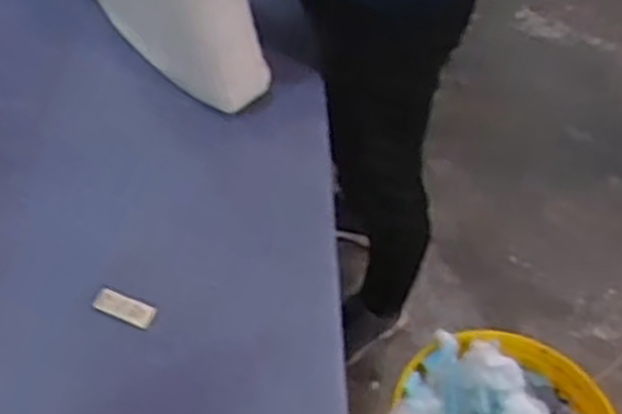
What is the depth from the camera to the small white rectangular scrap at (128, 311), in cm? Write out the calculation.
Edges: (96, 296), (152, 320)
Physical size parallel to the image plane ~ 6.4 cm
Size in the image = sqrt((152 - 96)**2 + (320 - 296)**2) = 61 px
Focal length ~ 810 px
Distance = focal length * physical size / size in the image = 810 * 6.4 / 61 = 85.0 cm
